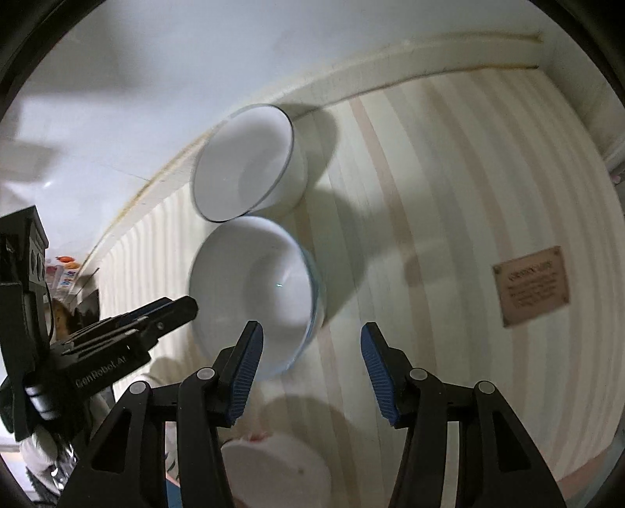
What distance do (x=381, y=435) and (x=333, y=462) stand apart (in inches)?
2.44

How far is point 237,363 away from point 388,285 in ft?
0.425

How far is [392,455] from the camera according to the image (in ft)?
0.519

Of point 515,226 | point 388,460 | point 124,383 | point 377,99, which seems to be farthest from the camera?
point 124,383

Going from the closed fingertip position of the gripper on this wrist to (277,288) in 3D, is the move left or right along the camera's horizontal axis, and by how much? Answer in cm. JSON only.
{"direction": "left", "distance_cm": 3.0}

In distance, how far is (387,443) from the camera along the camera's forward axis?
0.163 meters

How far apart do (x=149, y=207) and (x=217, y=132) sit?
197 millimetres

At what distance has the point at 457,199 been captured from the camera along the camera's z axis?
6.22 inches

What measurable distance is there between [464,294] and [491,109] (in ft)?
0.573

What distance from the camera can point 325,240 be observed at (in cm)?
19.9

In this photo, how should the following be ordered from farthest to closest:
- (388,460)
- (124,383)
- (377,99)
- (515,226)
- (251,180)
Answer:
(124,383) → (251,180) → (377,99) → (388,460) → (515,226)

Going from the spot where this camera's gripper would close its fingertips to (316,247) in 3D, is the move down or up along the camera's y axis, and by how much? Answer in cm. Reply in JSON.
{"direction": "up", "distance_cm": 5.2}

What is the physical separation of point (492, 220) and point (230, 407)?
0.654 feet

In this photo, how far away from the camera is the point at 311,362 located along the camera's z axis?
19.7 centimetres

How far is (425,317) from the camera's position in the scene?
163 mm

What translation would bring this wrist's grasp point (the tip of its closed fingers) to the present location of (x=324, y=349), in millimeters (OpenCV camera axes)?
(9, 33, 64)

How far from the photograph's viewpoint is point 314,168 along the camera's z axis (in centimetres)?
20.8

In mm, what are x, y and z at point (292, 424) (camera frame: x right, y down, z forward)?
(-18, 156, 200)

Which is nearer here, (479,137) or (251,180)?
(479,137)

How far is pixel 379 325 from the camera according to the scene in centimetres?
17.7

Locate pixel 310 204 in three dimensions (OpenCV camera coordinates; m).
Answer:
(-0.001, -0.053, 0.207)

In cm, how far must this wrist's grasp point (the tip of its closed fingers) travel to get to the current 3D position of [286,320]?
7.6

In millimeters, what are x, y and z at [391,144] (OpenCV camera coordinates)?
(68, -103, 181)

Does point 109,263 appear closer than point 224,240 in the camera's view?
No

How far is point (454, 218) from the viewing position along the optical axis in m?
0.159

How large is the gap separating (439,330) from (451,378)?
0.042 meters
